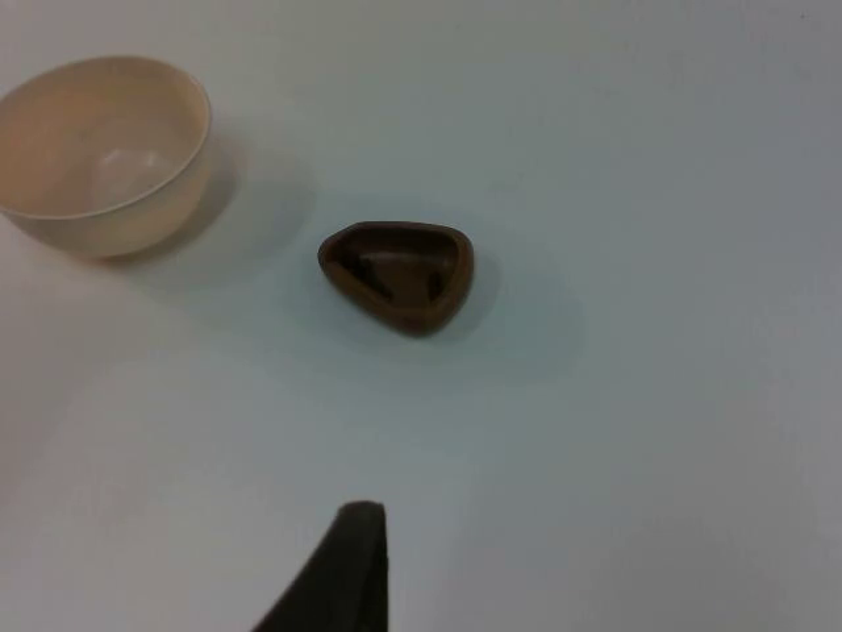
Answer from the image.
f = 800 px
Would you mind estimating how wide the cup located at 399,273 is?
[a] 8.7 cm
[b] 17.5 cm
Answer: a
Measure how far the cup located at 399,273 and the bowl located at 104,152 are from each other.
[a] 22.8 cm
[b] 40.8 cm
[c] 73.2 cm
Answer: a
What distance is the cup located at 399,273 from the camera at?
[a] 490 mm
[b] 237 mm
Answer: a
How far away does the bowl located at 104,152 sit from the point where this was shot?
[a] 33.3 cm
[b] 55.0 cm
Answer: b
